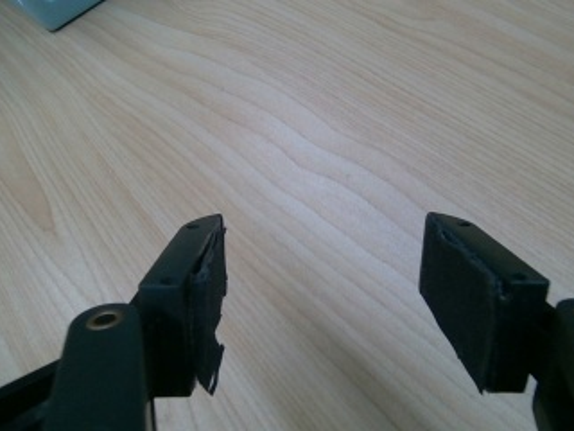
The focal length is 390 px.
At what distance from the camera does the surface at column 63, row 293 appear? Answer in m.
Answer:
Maybe 0.170 meters.
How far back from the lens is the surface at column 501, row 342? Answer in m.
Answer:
Close to 0.070 meters.
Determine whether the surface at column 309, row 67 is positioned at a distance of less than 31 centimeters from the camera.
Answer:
yep
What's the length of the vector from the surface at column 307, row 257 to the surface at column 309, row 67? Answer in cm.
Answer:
Somewhere around 11.5 centimeters.
